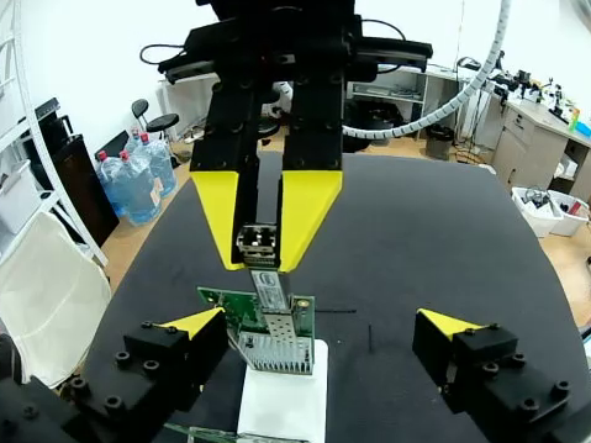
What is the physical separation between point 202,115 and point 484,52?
3425mm

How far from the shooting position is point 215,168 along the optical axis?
97mm

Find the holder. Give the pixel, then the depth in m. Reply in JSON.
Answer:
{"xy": [276, 410], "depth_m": 0.193}

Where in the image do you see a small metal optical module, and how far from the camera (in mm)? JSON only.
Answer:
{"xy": [258, 246], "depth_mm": 93}

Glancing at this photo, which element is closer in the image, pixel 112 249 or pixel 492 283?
pixel 492 283

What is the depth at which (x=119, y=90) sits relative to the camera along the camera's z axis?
65.97 inches

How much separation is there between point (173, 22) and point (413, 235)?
3.127 m

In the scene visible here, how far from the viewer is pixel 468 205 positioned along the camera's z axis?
39.9 cm

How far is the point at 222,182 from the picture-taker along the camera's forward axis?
9.6 centimetres

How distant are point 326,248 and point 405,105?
8.264 feet

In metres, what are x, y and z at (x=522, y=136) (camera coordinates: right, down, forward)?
(1.513, -0.579, 1.176)

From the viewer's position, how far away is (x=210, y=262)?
34.3cm

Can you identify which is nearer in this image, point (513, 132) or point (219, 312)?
point (219, 312)

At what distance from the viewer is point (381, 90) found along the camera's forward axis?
2.182m

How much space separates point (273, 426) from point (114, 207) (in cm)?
193.7

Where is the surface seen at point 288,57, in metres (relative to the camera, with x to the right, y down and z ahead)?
(-0.005, -0.075, 0.102)

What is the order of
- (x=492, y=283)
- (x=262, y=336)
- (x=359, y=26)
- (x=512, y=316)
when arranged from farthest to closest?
(x=492, y=283) → (x=512, y=316) → (x=262, y=336) → (x=359, y=26)

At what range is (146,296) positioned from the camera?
0.985ft

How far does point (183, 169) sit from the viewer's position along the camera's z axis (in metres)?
2.120
